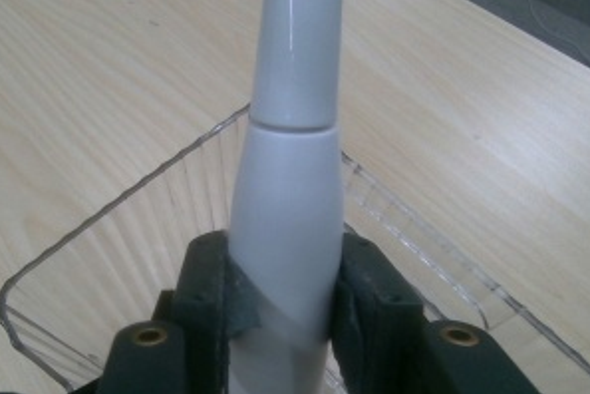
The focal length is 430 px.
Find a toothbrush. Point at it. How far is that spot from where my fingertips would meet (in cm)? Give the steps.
Where the fingertips would meet: pixel (271, 261), depth ≈ 11.2 cm
Toothbrush: pixel (287, 221), depth ≈ 8.2 cm
Forward = object depth - fingertip depth = 8.2 - 11.2 = -3.0 cm
Right of the fingertips ≈ 0.1 cm
Down from the fingertips ≈ -0.9 cm
Distance = sqrt(forward^2 + right^2 + down^2) = sqrt((-3.0)^2 + 0.1^2 + (-0.9)^2) = 3.1 cm
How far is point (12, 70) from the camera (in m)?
0.296
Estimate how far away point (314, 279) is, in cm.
8.7
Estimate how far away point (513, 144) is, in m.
0.269
